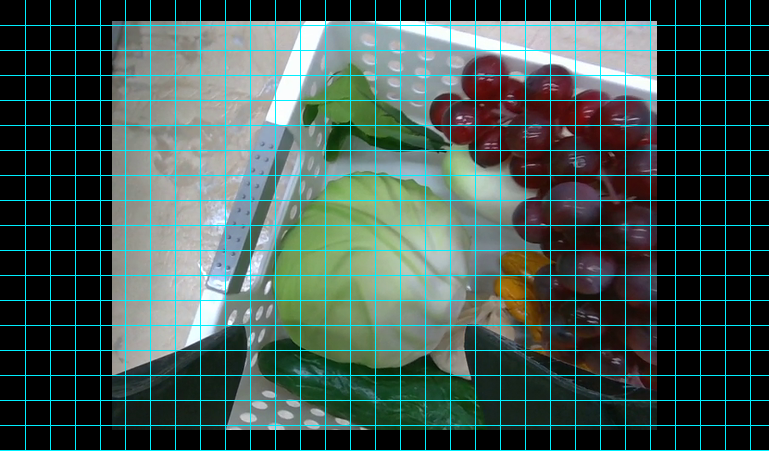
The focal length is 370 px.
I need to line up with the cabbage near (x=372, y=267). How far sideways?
right: 7mm
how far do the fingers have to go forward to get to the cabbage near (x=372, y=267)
16mm
